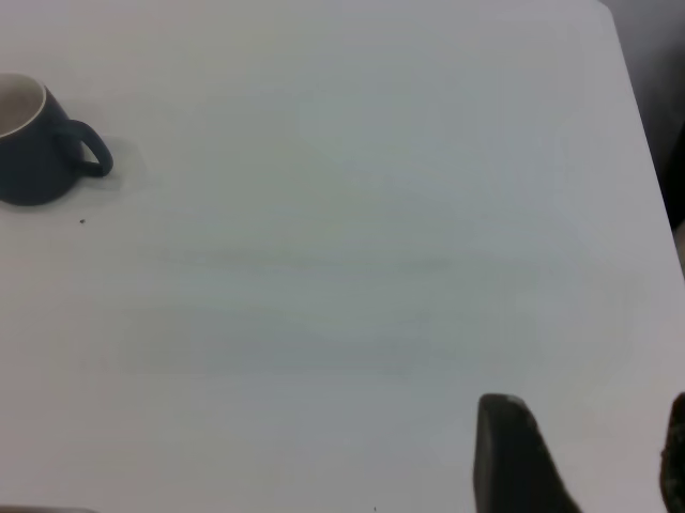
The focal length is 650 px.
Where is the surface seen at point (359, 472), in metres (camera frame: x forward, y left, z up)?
(0.457, -0.016, -0.148)

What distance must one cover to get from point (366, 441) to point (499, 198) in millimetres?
251

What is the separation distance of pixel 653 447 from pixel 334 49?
47.6 cm

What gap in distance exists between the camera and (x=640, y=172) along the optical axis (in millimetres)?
595

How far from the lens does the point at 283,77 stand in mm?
667

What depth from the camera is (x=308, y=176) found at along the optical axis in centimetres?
59.8

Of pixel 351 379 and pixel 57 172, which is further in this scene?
pixel 57 172

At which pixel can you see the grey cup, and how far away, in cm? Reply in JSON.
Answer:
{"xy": [32, 150], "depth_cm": 52.9}

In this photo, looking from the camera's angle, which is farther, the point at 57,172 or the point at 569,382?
the point at 57,172

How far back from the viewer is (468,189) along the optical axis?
0.587m

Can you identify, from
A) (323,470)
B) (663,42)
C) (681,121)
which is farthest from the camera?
(681,121)

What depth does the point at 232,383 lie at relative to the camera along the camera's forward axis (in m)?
0.493

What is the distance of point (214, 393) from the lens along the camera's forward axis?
0.488 metres

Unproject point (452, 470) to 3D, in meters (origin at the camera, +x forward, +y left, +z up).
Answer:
(0.457, -0.081, -0.146)

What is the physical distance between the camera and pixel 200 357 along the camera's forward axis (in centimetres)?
50.4

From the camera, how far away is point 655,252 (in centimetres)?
55.0

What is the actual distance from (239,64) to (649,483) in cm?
52.8

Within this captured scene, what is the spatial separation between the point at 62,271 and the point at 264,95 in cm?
25.8
